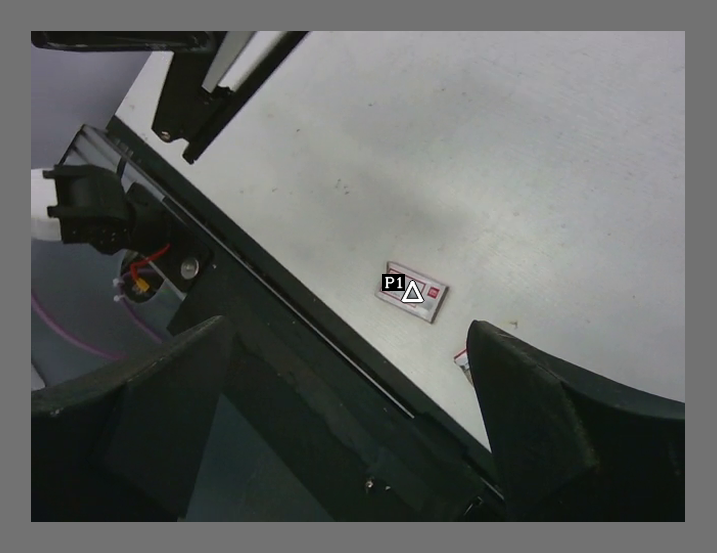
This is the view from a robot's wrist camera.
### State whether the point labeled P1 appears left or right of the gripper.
The point labeled P1 lies to the gripper's right.

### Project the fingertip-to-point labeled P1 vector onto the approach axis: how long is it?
The forward distance from the fingertips along the approach axis to the point labeled P1 is 168 millimeters.

